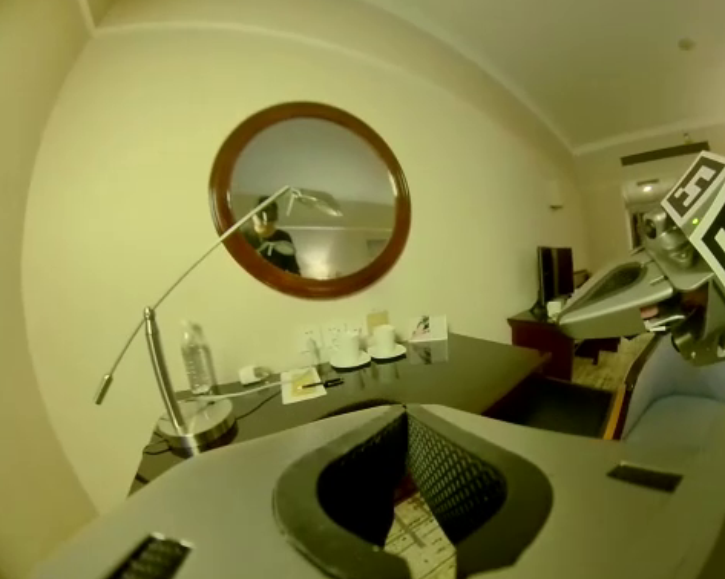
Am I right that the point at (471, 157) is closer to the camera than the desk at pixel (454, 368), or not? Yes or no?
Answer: no
